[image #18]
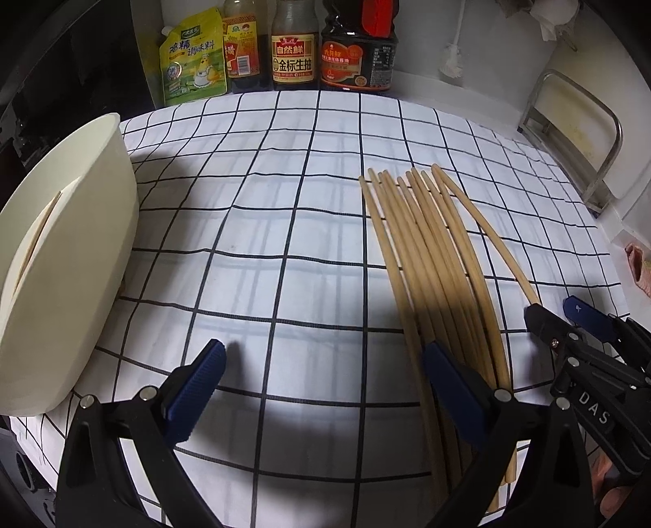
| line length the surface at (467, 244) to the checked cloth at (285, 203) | 13.2 cm |
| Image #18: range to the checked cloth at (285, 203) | 16.9 cm |
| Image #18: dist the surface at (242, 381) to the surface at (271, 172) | 15.7 cm |
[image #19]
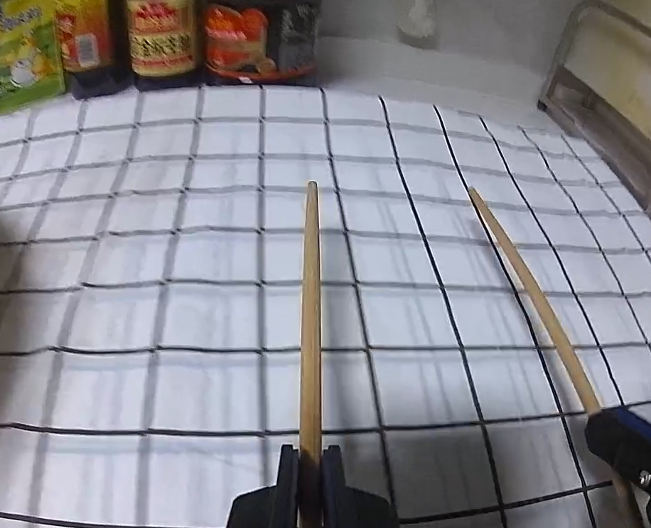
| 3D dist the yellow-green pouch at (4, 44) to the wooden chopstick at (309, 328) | 45.0 cm |
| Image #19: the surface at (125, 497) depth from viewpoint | 13.1 cm |
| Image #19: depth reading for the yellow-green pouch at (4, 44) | 32.0 cm |
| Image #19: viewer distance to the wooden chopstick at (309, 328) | 15.7 cm |
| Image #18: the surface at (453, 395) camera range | 7.8 cm |
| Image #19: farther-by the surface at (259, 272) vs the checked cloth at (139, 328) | 3.3 cm |
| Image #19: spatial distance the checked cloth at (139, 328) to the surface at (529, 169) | 31.1 cm |
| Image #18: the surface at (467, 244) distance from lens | 15.4 cm |
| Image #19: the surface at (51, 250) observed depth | 21.5 cm |
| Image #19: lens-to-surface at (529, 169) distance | 32.9 cm |
